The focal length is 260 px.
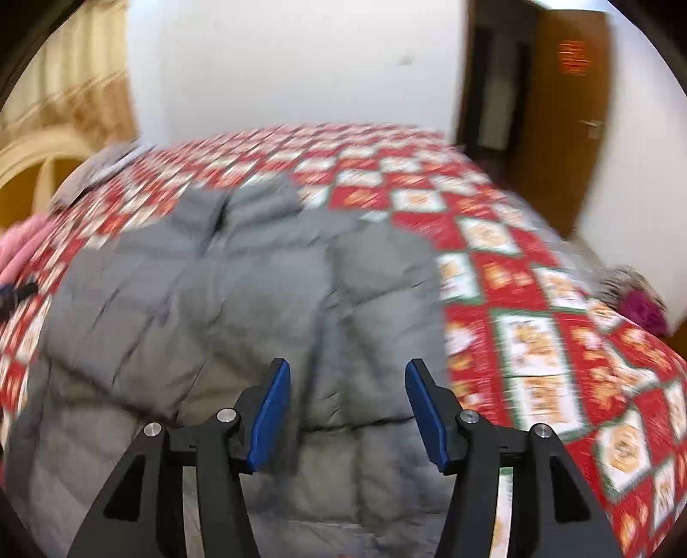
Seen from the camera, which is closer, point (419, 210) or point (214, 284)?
point (214, 284)

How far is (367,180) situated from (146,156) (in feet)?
4.435

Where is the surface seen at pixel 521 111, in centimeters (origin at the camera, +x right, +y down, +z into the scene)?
(242.9, -254.8, 237.9)

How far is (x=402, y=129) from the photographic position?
0.878 m

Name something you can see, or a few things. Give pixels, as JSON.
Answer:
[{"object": "brown door", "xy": [558, 107]}]

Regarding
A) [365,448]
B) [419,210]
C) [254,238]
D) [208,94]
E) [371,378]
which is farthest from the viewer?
[208,94]

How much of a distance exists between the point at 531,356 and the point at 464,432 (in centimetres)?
20.8

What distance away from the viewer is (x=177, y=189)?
0.509 metres

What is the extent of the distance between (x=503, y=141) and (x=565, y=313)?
163.67 inches

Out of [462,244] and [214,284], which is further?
[462,244]

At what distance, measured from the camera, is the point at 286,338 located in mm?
193

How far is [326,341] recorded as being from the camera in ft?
0.625

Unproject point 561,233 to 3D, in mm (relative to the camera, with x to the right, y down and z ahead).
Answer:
(1757, -508, 1587)

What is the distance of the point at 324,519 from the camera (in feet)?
0.361

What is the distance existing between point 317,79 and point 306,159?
1556 mm

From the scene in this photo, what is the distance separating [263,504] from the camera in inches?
4.50

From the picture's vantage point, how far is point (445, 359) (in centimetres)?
17.9

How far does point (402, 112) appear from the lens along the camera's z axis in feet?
5.401
